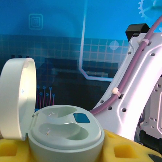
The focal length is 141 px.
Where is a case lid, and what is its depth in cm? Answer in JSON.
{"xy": [17, 99], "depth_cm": 5.2}
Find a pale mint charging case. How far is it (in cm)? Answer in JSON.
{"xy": [67, 141], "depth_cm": 5.9}
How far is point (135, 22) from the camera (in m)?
0.632
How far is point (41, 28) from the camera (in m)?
0.714
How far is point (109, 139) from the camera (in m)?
0.070
